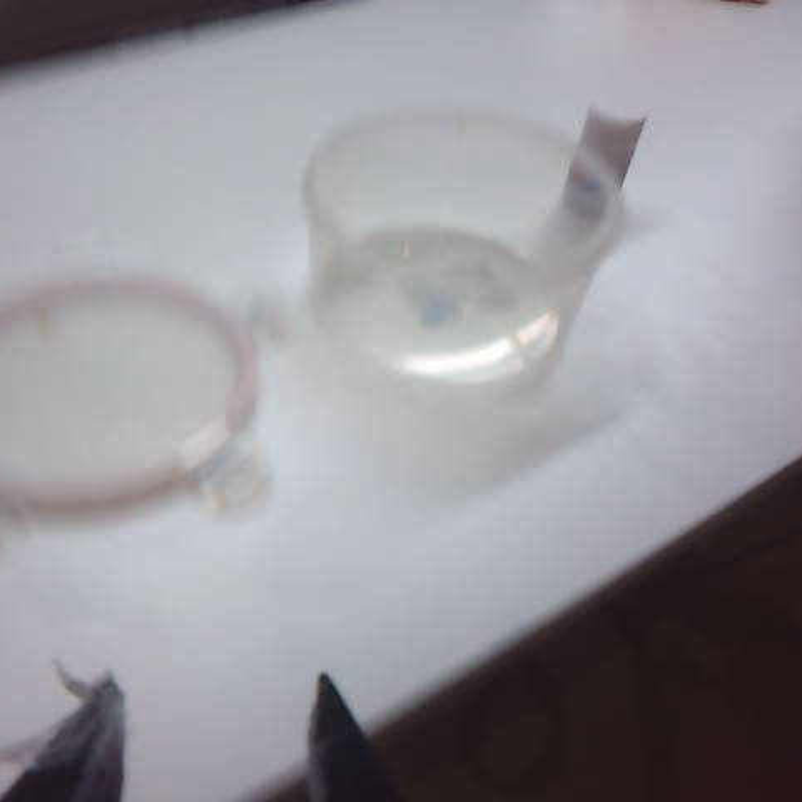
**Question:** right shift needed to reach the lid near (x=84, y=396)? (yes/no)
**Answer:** no

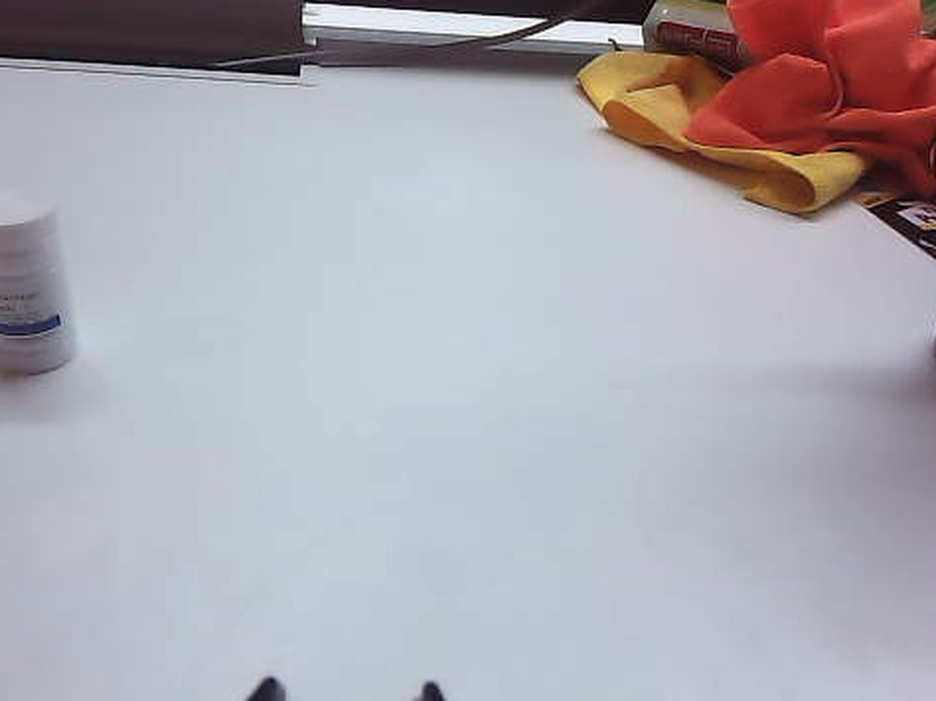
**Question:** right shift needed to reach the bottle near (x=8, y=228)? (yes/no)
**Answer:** no

